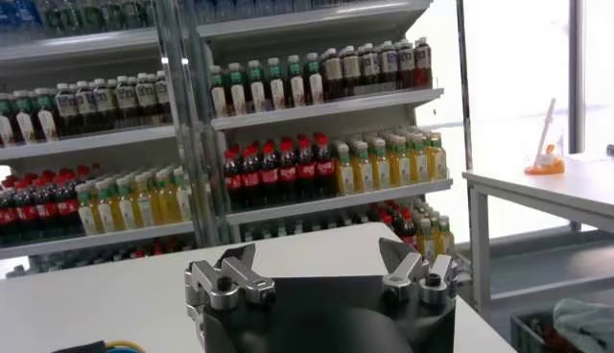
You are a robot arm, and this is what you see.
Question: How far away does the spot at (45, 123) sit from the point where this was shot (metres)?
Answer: Approximately 1.153m.

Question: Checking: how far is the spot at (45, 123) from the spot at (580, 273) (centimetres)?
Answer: Approximately 261.0cm.

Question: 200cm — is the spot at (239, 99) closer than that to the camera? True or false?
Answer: True.

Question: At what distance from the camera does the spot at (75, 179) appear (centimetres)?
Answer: Approximately 122.0cm.

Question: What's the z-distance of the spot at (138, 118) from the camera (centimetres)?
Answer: Approximately 119.1cm.

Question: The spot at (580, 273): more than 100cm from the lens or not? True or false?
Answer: True.

